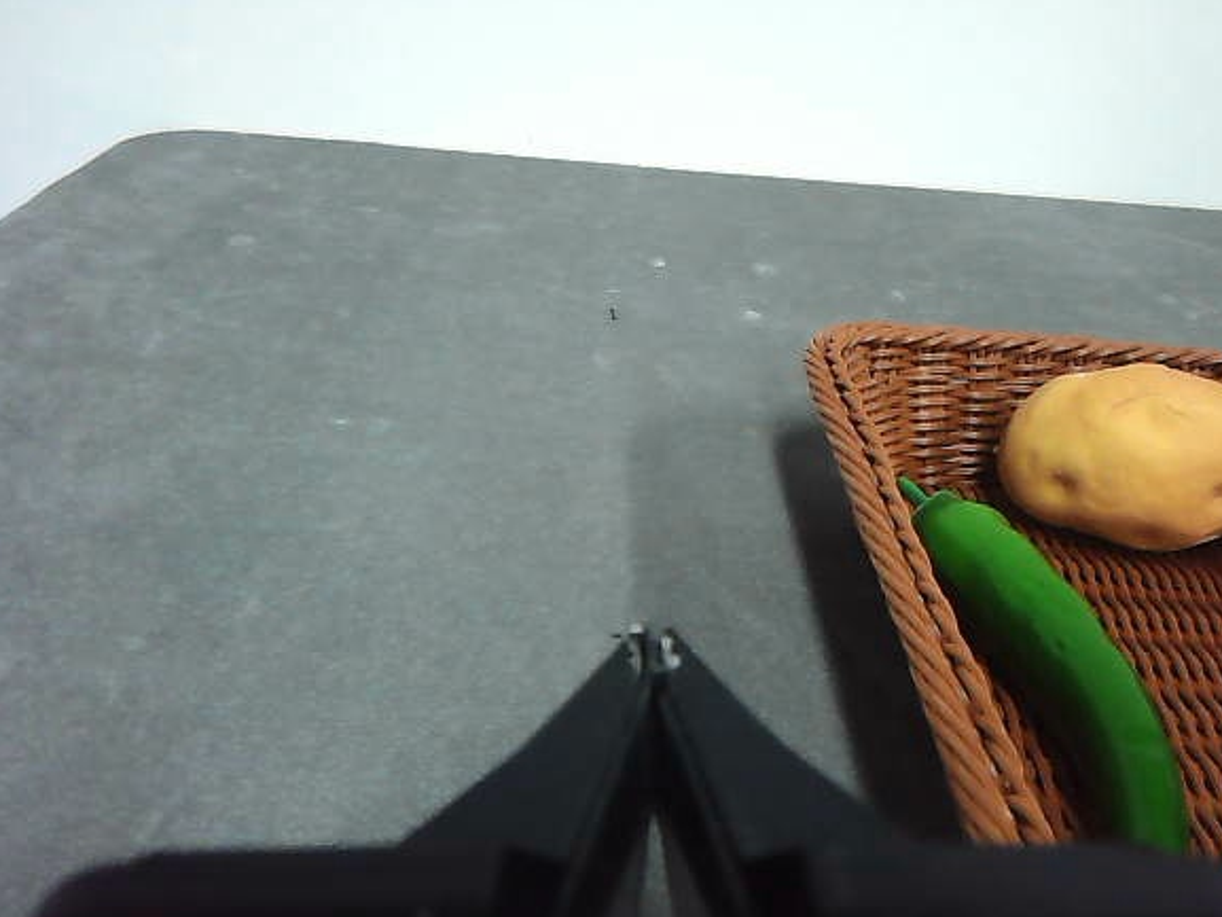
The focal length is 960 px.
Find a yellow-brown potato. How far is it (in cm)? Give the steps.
Pixel: (1148, 456)
Endpoints: (1122, 544), (1173, 371)
Apparent span = √((1173 - 1122)² + (544 - 371)²) = 180 px
Physical span ≈ 6.1 cm
Distance = focal length · physical span / apparent span = 960 · 6.1 / 180 = 32.5 cm
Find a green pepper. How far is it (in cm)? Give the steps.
Pixel: (1045, 640)
Endpoints: (1010, 687), (1101, 624)
Apparent span = √((1101 - 1010)² + (687 - 624)²) = 111 px
Physical span ≈ 3.0 cm
Distance = focal length · physical span / apparent span = 960 · 3.0 / 111 = 25.9 cm
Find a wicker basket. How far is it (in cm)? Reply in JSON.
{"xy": [1214, 619], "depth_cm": 31.7}
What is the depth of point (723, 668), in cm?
29.3
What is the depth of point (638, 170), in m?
0.727
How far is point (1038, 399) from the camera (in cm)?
33.9
